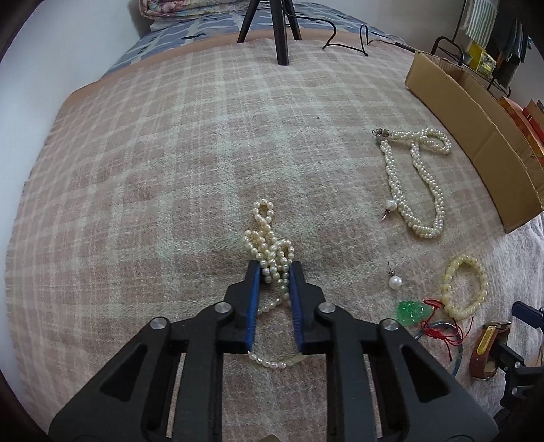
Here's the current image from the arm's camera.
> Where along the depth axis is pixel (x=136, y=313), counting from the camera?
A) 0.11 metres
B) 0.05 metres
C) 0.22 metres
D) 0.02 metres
A
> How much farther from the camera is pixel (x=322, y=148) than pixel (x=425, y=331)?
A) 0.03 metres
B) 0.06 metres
B
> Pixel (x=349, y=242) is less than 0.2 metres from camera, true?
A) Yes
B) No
A
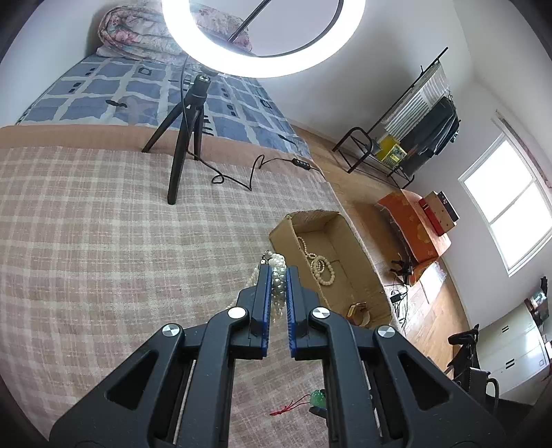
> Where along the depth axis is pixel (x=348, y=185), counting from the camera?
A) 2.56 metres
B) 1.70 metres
B
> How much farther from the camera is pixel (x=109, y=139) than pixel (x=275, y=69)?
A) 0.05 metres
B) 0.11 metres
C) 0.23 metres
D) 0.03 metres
A
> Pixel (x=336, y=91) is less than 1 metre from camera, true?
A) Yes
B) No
B
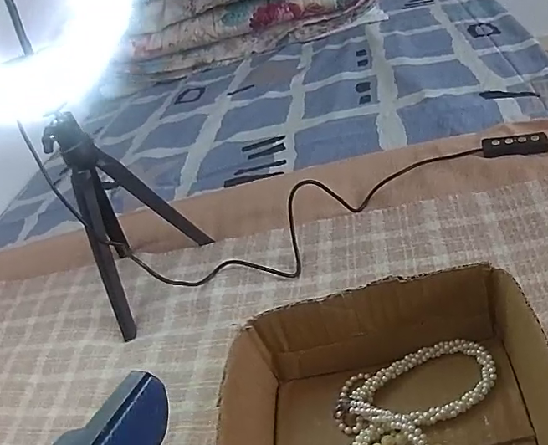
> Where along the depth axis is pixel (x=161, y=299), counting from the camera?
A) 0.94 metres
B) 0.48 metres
B
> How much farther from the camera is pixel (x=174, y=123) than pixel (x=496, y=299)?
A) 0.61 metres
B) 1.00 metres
A
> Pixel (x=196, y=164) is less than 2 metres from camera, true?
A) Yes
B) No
A
